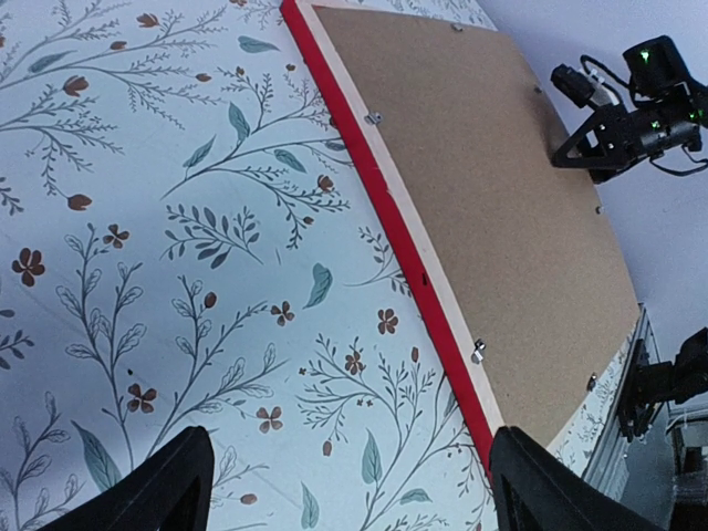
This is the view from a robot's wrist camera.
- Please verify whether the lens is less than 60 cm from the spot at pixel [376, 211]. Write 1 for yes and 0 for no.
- 1
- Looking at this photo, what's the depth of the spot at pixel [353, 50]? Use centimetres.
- Its depth is about 26.4 cm.
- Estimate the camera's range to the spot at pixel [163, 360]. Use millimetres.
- Close to 151 mm.
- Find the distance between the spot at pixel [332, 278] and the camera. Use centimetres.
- Around 21.4 cm.
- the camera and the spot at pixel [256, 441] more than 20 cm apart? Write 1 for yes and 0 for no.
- 0
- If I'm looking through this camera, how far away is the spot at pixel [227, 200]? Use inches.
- 7.6 in or so.
